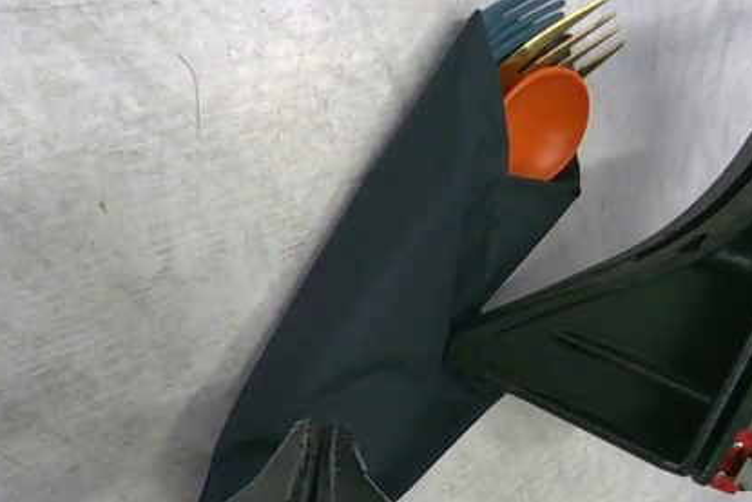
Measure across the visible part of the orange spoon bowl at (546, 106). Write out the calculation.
Physical size ≈ 3.5 cm
Edge pixels: (547, 67), (547, 178)
Size in the image = 178 − 67 = 111 px
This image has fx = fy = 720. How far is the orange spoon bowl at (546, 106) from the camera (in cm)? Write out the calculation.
Distance from the camera = focal length × physical size ÷ size in the image = 720 × 3.5 ÷ 111 = 22.7 cm
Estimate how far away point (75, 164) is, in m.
0.170
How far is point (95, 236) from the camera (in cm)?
17.5
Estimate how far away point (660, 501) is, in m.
0.338
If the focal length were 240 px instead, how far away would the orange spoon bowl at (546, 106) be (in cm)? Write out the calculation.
Distance from the camera = focal length × physical size ÷ size in the image = 240 × 3.5 ÷ 111 = 7.6 cm
